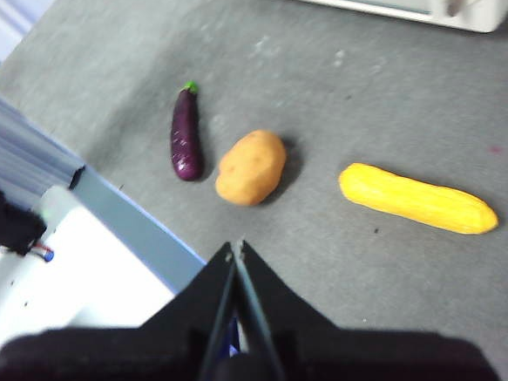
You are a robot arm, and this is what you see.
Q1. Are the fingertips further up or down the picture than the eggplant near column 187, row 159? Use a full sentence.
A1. In the picture, the fingertips appear further down.

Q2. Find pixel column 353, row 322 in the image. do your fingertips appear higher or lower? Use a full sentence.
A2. In the image, the fingertips appear higher than pixel column 353, row 322.

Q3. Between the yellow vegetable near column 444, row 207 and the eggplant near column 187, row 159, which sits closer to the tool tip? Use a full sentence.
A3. Out of the yellow vegetable near column 444, row 207 and the eggplant near column 187, row 159, the TCP is closer to the yellow vegetable.

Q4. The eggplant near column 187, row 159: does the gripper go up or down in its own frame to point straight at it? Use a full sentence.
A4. For pointing at the eggplant near column 187, row 159, the required vertical shift in the end effector's frame is down.

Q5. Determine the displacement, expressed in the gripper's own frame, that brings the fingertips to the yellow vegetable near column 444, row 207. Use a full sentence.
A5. Measured from the fingertips in the gripper frame, the yellow vegetable near column 444, row 207 lies 17.6 cm right, 7.3 cm down and 18.4 cm forward.

